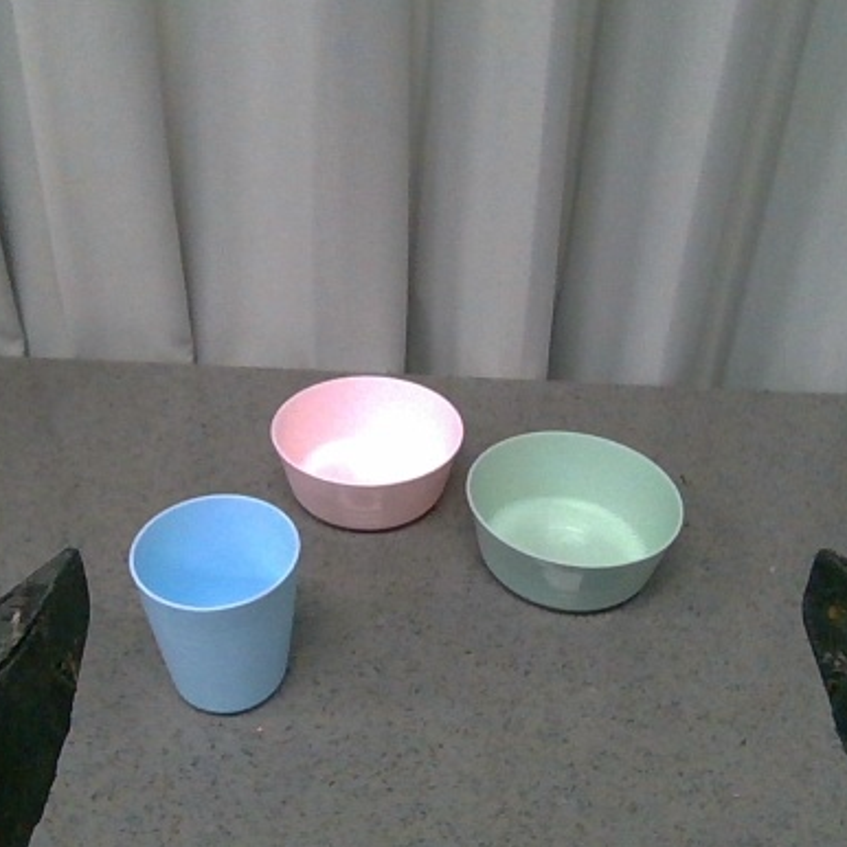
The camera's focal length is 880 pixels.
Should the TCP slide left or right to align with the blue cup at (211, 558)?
Left, no doubt.
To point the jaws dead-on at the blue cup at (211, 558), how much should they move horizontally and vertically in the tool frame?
It's 0.081 m to the left and 0.225 m down.
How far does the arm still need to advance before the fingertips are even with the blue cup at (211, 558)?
Approximately 0.254 m.
